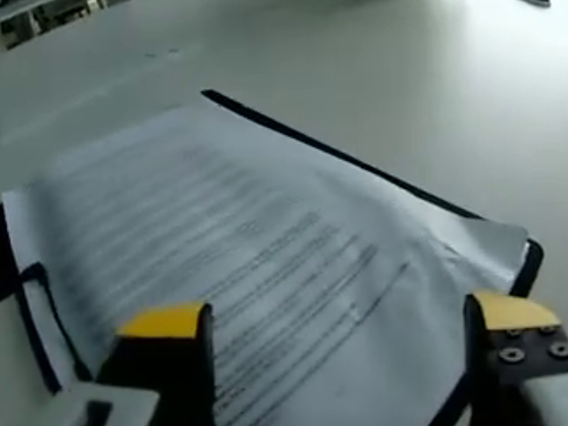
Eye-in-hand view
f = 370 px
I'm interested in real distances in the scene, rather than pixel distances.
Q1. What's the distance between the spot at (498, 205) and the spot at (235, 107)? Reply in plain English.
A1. Around 23cm.

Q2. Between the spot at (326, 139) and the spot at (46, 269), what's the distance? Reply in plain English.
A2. approx 21cm

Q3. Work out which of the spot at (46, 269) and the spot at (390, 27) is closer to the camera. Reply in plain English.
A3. It's the spot at (46, 269).

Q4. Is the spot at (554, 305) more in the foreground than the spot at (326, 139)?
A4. Yep

